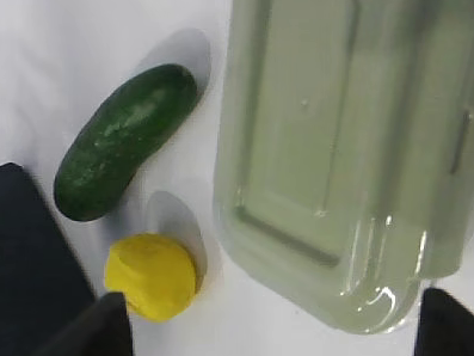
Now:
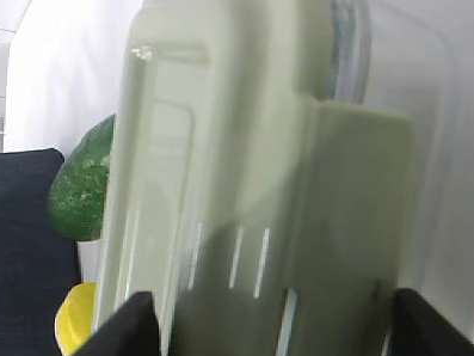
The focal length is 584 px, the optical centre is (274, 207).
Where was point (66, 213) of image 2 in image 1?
[82, 189]
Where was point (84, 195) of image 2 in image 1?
[103, 164]
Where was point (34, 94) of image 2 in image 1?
out of view
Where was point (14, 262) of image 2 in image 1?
[20, 261]
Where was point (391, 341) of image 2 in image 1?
on the gripper
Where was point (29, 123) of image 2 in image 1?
out of view
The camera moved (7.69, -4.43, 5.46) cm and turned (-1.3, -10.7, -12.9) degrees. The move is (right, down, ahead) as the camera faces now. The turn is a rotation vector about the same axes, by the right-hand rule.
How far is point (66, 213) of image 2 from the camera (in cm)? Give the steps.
Same point in image 1: (82, 189)
Lens distortion: small
Corrected for the turn = (82, 189) rotated by (1.3, 10.7, 12.9) degrees = (206, 148)
Shift in x = 206 - 66 = 140 px
Pixels from centre = 206 - 274 = -68 px
Depth = (focal length * move right - pixels from centre * move ahead) / shift = (584 * 7.69 - (-68) * 5.46) / 140 = (4490.96 - (-371.28)) / 140 = 4862.24 / 140 = 34.7 cm
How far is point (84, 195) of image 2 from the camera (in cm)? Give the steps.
Same point in image 1: (103, 164)
Lens distortion: small
Corrected for the turn = (103, 164) rotated by (1.3, 10.7, 12.9) degrees = (230, 128)
Shift in x = 230 - 84 = 146 px
Pixels from centre = 230 - 274 = -44 px
Depth = (focal length * move right - pixels from centre * move ahead) / shift = (584 * 7.69 - (-44) * 5.46) / 146 = (4490.96 - (-240.24)) / 146 = 4731.2 / 146 = 32.4 cm
